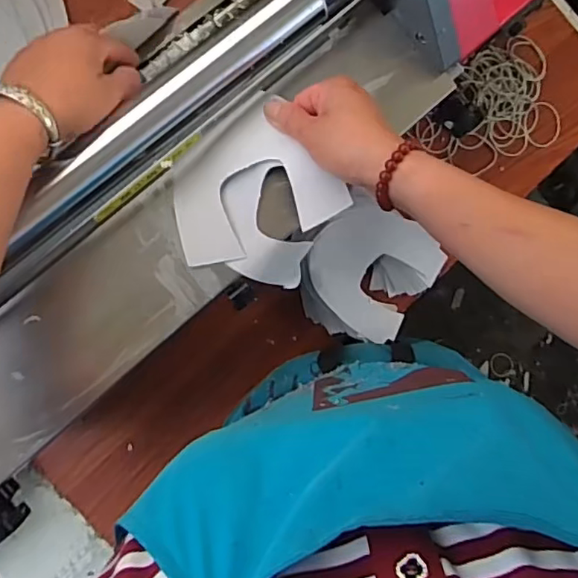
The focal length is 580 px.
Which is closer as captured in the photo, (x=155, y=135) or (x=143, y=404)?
(x=155, y=135)

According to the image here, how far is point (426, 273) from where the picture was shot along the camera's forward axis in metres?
0.64

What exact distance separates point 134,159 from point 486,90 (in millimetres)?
443

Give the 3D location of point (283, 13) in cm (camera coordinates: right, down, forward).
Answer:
(-0.4, -21.1, 42.7)

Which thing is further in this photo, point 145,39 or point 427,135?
point 427,135

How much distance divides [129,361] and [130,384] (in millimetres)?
196

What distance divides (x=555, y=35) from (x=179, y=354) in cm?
59.5

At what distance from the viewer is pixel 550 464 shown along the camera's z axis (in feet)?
0.87

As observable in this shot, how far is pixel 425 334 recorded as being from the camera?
4.522 feet

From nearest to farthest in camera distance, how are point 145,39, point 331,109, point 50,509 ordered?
point 331,109, point 145,39, point 50,509

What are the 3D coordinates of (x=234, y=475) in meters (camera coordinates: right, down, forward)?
(-0.027, 0.092, 0.300)

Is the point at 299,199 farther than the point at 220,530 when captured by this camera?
Yes

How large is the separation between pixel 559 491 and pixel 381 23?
15.23 inches

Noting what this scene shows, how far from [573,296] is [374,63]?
26.8 cm

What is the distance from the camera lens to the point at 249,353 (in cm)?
67.0

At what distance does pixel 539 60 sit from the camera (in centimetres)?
67.6

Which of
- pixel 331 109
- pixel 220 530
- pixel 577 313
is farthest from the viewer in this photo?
pixel 331 109

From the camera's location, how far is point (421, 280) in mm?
639

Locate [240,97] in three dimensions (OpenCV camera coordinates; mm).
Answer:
(-37, -148, 438)

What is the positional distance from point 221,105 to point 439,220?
0.616ft

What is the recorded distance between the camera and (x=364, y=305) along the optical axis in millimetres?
645

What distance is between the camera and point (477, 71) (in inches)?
26.16

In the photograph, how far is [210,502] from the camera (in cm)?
29.0
